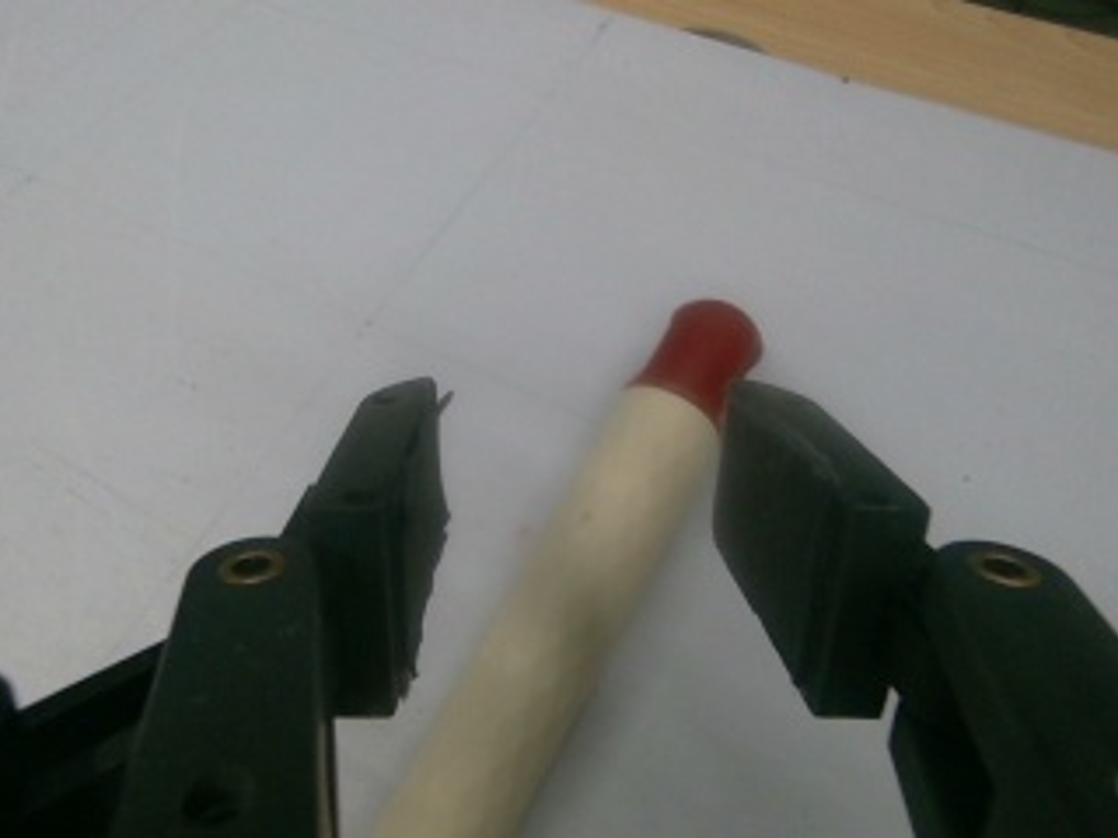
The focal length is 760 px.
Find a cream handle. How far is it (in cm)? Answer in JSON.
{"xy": [585, 574], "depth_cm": 13.6}
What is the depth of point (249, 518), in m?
0.17
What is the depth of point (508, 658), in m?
0.13
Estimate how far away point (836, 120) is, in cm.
22.9
